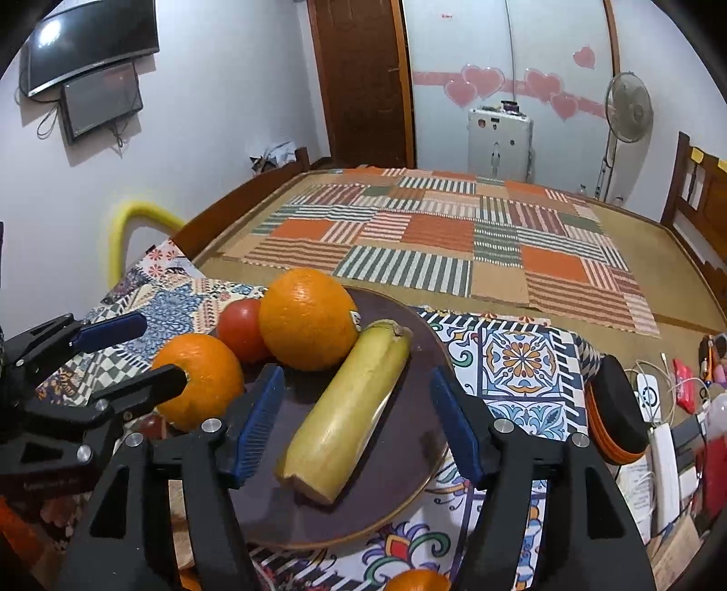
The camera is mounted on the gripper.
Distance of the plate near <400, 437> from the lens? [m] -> 0.142m
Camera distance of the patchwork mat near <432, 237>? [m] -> 0.677m
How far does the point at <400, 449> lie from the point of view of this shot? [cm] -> 13.5cm
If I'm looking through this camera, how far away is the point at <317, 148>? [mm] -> 2509mm
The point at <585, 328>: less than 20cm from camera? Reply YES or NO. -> NO
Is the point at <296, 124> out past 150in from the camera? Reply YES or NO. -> NO
